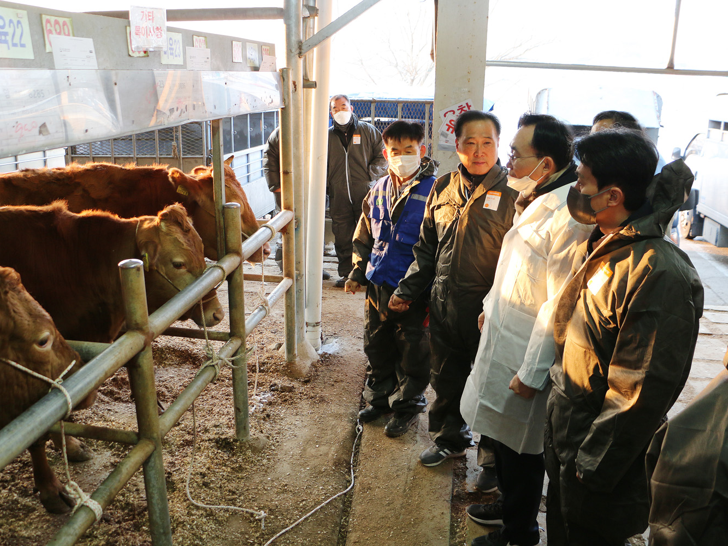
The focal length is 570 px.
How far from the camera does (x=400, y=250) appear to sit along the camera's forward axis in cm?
359

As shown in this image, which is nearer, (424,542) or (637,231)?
(637,231)

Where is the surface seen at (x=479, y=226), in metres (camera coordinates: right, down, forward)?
(0.59, -0.24, 2.93)

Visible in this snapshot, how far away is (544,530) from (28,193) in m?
3.49

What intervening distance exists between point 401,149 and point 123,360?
2.31 metres

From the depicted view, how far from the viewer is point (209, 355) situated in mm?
2829

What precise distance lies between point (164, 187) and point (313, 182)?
3.91 feet

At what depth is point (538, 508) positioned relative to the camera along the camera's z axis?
9.24ft

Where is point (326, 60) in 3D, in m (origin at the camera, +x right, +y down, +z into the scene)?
(-0.28, -1.58, 4.26)

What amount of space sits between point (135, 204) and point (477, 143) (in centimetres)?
226

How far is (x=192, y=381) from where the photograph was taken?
2598 mm

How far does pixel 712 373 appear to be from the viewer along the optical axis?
4.84m

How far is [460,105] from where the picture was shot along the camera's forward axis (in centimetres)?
390

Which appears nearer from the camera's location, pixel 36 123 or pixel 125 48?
pixel 36 123

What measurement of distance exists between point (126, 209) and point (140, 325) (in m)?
1.98

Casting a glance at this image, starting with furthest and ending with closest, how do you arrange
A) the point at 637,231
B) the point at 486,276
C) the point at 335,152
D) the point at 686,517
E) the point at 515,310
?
1. the point at 335,152
2. the point at 486,276
3. the point at 515,310
4. the point at 637,231
5. the point at 686,517

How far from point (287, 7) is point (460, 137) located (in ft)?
5.44

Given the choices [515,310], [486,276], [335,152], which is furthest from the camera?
[335,152]

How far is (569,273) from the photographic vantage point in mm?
2271

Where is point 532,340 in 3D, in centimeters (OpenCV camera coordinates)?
(69, 27, 235)

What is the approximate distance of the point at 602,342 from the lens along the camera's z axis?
194cm

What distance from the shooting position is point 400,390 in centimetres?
371
